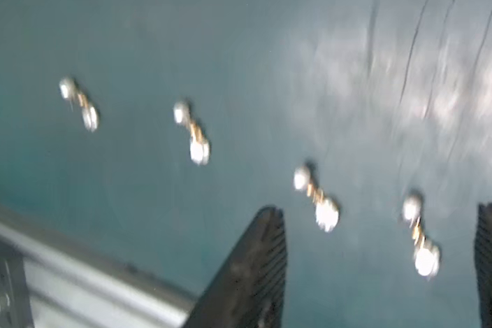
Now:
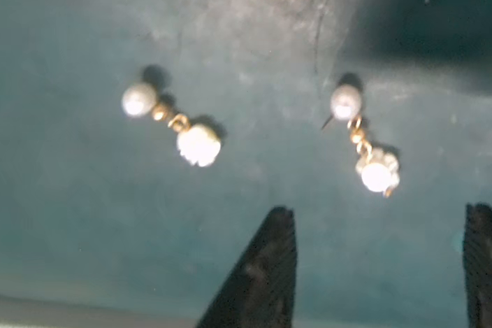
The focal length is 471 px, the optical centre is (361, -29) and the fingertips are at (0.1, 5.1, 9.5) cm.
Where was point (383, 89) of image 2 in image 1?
[436, 204]
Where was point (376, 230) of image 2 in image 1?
[421, 303]
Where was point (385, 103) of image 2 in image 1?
[436, 213]
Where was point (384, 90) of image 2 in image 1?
[436, 205]
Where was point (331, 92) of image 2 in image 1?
[405, 198]
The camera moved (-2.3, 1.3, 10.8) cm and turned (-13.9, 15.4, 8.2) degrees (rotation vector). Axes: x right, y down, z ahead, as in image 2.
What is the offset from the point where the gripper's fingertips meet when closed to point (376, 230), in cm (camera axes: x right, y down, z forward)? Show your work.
Match in image 1: (421, 303)
Lens distortion: small, but non-square pixels can throw off triangulation
Estimated depth ≈ 14.4 cm
Right of the camera ≈ 0.4 cm
Down from the camera ≈ 7.4 cm
From the fingertips = (right, down, depth) - fingertips = (0.4, 7.4, 14.4) - (0.1, 5.1, 9.5) = (0.3, 2.3, 4.9) cm
Would closing now pinch that exact spot? no
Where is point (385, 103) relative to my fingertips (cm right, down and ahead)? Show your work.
Match in image 1: (436, 213)
Lens distortion: small
Without the rotation = (436, 213) rotated by (13.9, -15.4, -8.2) degrees = (330, 77)
Shift in x = 330 - 385 = -55 px
Pixels from centre = 330 - 361 = -31 px
Depth = (focal length * move right - pixels from centre * move ahead) / shift = (471 * (-2.3) - (-31) * 10.8) / (-55) = (-1083.3 - (-334.8)) / (-55) = -748.5 / (-55) = 13.6 cm
Right of the camera ≈ 0.7 cm
Down from the camera ≈ 3.5 cm
From the fingertips = (right, down, depth) - fingertips = (0.7, 3.5, 13.6) - (0.1, 5.1, 9.5) = (0.6, -1.6, 4.1) cm
Would closing now pinch that exact spot? no
